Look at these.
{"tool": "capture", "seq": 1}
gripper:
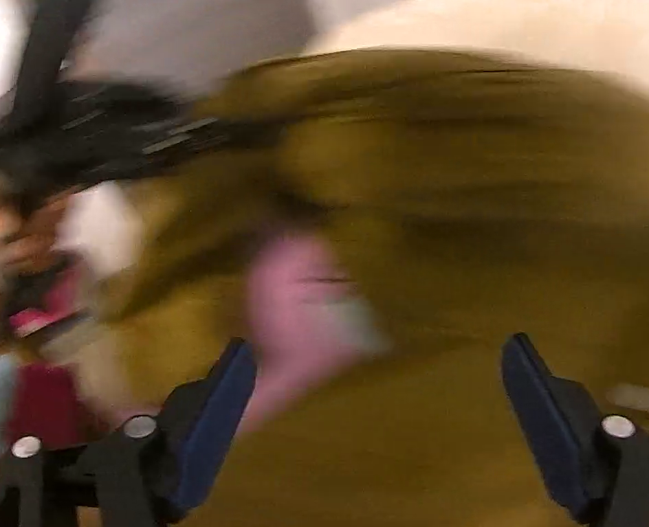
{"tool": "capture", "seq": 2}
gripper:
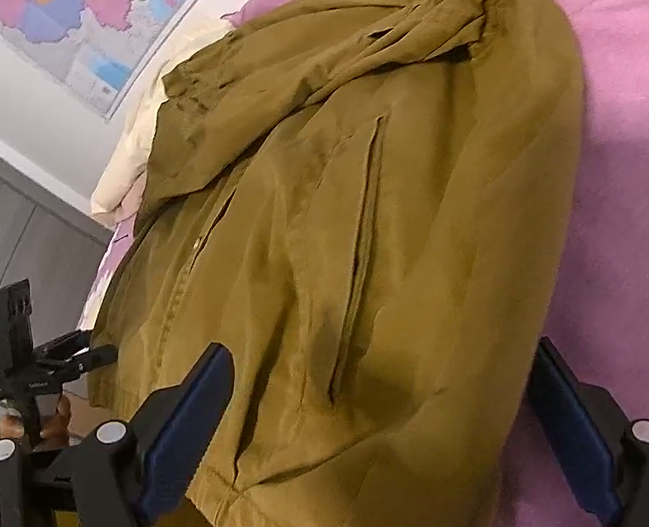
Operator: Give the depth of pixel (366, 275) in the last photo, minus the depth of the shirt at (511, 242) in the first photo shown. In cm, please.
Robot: -3.8
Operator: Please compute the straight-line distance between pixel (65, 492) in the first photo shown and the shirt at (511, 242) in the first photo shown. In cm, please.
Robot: 19.5
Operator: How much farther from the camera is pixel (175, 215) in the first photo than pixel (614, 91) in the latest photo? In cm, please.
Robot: 13.3
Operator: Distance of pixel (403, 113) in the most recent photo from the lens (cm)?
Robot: 17.4
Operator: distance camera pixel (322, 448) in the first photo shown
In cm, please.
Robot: 18.6
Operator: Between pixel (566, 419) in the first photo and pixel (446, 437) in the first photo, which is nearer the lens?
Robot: pixel (566, 419) in the first photo
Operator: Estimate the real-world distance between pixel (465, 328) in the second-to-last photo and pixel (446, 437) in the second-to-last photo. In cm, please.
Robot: 5.4
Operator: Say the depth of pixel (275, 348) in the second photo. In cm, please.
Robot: 16.8
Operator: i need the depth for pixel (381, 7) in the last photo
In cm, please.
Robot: 25.0
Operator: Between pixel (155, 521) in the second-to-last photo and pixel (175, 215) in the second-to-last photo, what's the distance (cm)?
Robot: 22.7
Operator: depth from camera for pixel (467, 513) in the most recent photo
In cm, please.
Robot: 8.7
